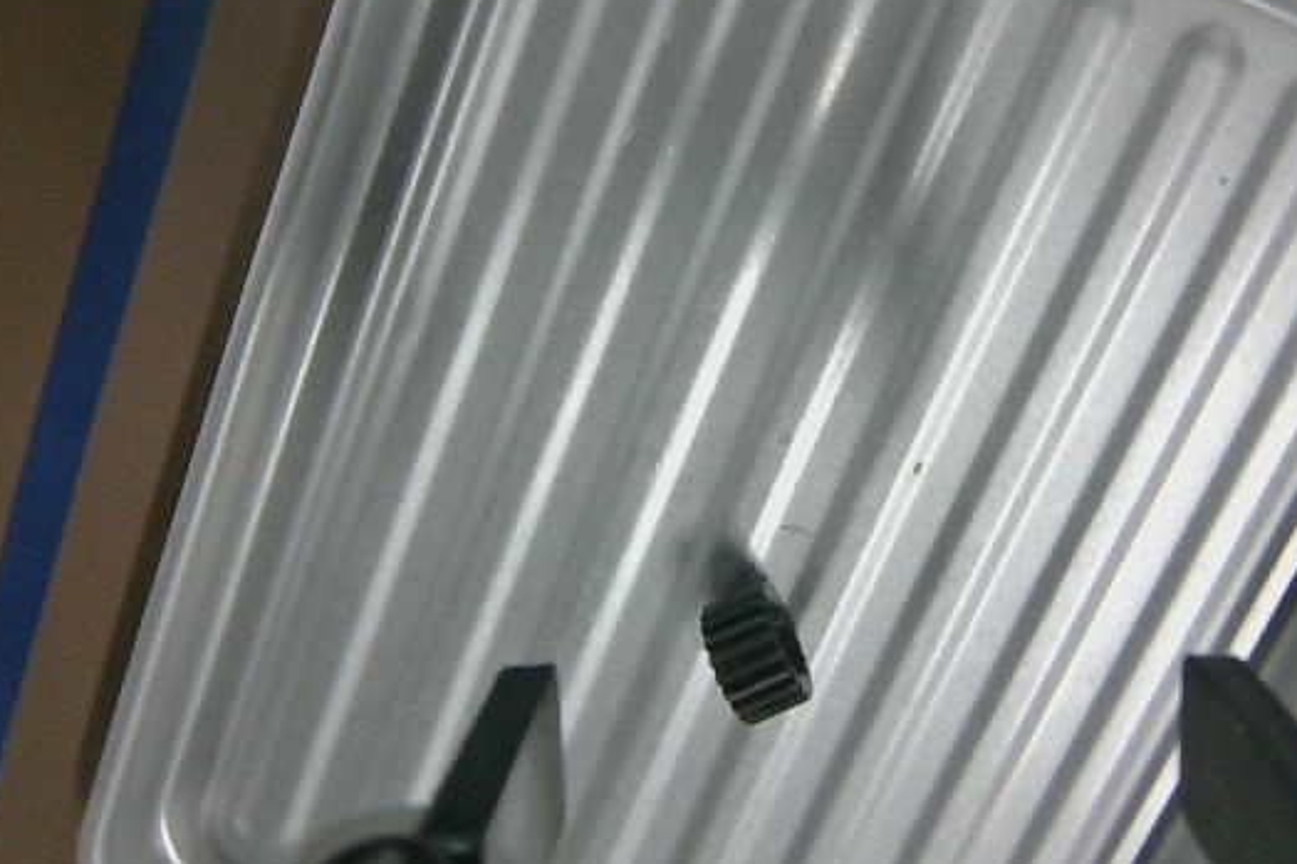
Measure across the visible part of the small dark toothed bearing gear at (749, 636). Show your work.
Real size ≈ 2.1 cm
Edges: (731, 590), (779, 712)
Size in the image = √((779 − 731)² + (712 − 590)²) = 131 px
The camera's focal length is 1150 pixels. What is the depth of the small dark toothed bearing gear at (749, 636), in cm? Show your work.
Distance = focal length × real size / size in the image = 1150 × 2.1 / 131 = 18.4 cm
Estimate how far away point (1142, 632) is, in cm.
20.9
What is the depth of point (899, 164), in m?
0.19
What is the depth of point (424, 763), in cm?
21.4
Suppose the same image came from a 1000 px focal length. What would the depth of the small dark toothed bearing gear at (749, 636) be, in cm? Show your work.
Distance = focal length × real size / size in the image = 1000 × 2.1 / 131 = 16.0 cm
